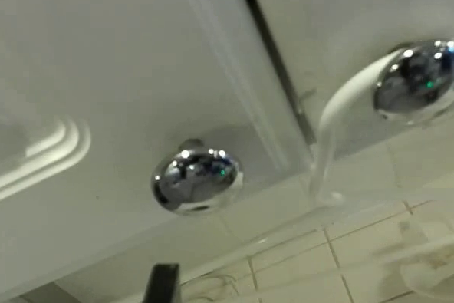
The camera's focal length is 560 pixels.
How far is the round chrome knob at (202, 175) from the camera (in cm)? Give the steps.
True size ≈ 2.9 cm
Opposite edges: (165, 208), (228, 154)
Apparent size = √((228 − 165)² + (208 − 154)²) = 83 px
Distance = focal length × true size / apparent size = 560 × 2.9 / 83 = 19.6 cm
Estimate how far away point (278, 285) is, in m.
0.709
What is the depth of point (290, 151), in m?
0.209
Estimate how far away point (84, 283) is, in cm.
76.6
